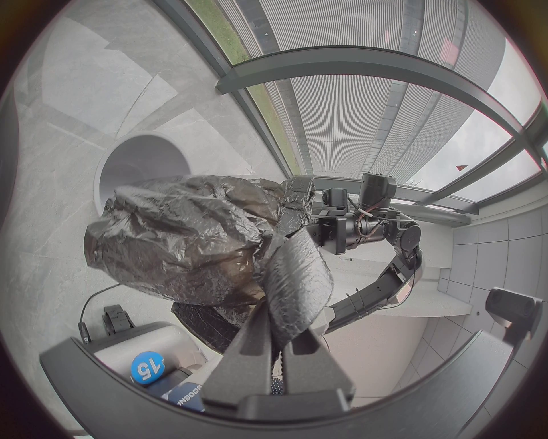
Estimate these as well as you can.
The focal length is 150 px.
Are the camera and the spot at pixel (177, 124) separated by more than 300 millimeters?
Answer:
Yes
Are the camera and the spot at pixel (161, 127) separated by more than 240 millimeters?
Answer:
Yes
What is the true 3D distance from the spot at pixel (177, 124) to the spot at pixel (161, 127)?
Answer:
0.067 meters
